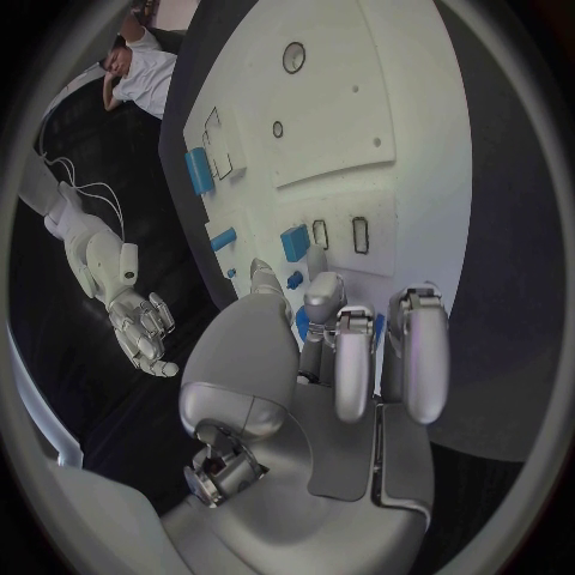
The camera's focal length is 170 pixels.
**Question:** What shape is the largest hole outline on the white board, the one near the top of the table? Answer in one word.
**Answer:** Circle

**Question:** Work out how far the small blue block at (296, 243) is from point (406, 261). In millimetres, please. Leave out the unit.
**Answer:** 90

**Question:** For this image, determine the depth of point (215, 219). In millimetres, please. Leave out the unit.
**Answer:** 264

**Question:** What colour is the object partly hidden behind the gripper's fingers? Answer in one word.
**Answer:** Blue

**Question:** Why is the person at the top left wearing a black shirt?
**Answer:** The person's shirt is white, not black.

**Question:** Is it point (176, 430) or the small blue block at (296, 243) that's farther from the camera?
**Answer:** point (176, 430)

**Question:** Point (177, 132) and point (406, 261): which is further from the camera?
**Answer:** point (177, 132)

